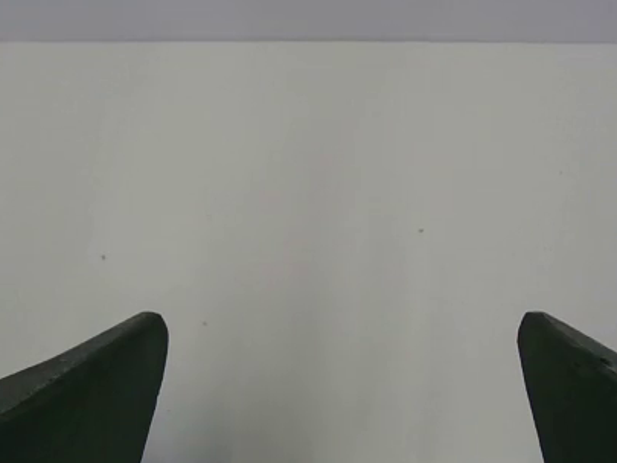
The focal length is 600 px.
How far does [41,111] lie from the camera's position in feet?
2.00

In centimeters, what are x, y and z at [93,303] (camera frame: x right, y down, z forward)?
(-17.6, 6.0, 50.6)

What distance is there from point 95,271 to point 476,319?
318mm

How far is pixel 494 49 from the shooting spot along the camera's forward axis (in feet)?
1.81

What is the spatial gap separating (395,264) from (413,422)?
0.406 ft

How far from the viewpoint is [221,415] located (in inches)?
17.56

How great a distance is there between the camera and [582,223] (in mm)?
462

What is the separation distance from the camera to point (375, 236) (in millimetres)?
488

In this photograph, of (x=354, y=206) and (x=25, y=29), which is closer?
(x=354, y=206)

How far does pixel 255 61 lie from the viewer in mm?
592

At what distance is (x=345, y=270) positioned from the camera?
0.48 metres

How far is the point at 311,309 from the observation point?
0.47m

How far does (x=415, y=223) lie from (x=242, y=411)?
0.657 feet

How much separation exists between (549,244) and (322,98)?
244 mm

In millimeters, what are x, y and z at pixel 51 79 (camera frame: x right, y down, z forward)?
(-260, -154, 628)

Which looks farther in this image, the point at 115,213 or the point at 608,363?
the point at 115,213

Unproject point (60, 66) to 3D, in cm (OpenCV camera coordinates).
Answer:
(-25.3, -16.9, 63.3)

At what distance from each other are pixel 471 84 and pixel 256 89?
0.20m

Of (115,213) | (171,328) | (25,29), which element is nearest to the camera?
(171,328)

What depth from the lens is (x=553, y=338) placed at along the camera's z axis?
0.406 feet

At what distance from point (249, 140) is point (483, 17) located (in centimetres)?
24.0

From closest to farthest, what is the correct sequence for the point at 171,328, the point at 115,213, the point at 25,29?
the point at 171,328 → the point at 115,213 → the point at 25,29

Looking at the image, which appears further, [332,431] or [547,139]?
[547,139]
